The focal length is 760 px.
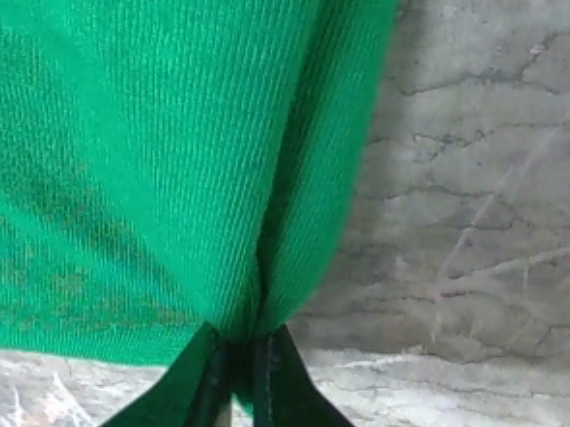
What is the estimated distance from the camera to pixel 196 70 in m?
0.10

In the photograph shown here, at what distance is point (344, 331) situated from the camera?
142mm

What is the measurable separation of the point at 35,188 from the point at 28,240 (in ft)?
0.05

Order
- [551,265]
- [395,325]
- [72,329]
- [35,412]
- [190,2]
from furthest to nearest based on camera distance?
[35,412], [72,329], [395,325], [551,265], [190,2]

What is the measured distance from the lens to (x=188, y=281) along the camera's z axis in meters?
0.13

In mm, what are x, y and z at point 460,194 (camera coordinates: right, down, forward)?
(25, -3, 108)

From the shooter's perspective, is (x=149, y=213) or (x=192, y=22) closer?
(x=192, y=22)

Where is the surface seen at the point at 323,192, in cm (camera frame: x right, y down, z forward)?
(0.6, -0.3, 11.1)

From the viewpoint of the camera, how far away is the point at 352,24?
0.09 meters

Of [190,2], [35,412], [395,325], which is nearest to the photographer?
[190,2]

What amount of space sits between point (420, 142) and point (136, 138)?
40 mm

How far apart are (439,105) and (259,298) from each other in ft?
0.16

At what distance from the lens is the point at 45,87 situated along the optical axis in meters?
0.11

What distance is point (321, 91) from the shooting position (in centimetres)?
9.8

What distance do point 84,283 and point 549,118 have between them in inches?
3.59

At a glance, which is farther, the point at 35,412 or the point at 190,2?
the point at 35,412

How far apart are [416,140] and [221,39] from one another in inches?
1.18

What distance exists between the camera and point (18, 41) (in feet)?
0.35

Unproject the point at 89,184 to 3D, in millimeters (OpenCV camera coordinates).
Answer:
(-32, -5, 125)

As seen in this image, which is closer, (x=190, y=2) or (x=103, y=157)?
(x=190, y=2)

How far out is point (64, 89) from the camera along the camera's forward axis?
4.39 inches

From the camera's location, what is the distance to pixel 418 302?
0.13m
